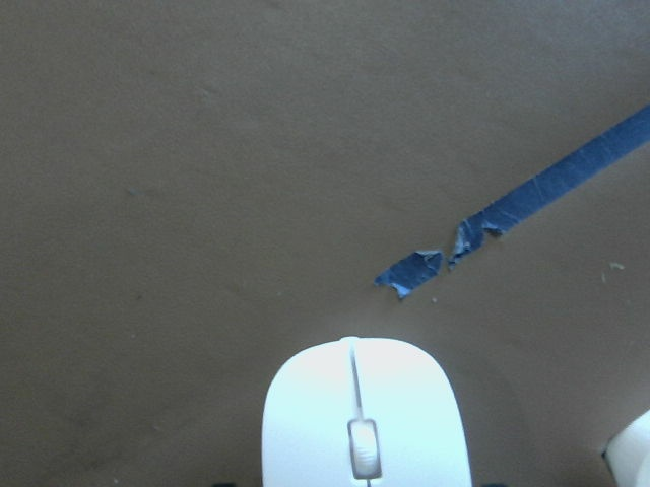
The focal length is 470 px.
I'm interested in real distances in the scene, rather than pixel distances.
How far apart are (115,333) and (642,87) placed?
0.181m

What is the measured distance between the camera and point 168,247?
144mm

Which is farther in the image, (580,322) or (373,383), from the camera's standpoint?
(580,322)

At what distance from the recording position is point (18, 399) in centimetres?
14.4

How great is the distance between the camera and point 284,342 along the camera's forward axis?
147mm

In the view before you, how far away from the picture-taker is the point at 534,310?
150mm

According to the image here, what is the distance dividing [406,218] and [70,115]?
10.6 cm

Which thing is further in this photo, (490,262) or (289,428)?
(490,262)

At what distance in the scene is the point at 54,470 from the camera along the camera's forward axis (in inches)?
5.74

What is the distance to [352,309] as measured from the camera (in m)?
0.147

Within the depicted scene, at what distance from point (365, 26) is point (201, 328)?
0.344ft

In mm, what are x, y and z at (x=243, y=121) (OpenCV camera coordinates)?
(-25, -38, 143)

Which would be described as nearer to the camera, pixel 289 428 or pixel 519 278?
pixel 289 428

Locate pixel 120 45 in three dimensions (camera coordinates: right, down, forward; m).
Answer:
(-0.061, -0.060, 0.141)

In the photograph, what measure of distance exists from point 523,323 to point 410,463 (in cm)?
5.8

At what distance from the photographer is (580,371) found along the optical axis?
0.498 ft

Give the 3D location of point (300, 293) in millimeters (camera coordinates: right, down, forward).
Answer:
(-8, 15, 146)

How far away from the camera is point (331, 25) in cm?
14.3

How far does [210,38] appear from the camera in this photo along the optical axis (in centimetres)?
14.2
